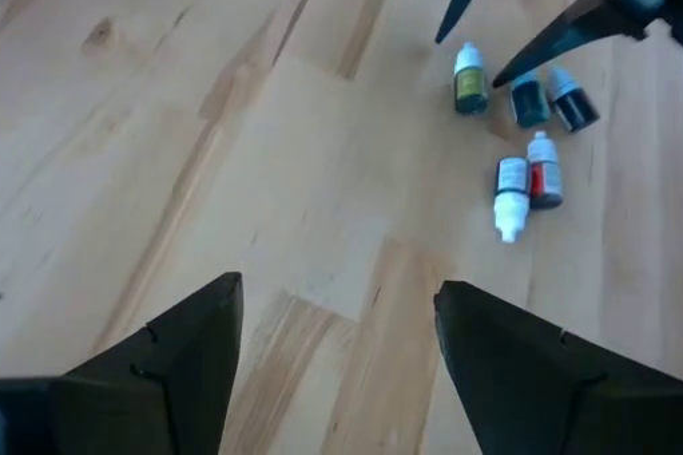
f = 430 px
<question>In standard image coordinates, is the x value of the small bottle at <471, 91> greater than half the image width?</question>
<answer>yes</answer>
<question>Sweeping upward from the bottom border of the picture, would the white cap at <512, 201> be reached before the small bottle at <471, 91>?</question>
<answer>yes</answer>
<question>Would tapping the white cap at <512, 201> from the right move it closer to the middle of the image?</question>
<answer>yes</answer>
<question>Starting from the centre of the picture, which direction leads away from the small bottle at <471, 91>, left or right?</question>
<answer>left</answer>
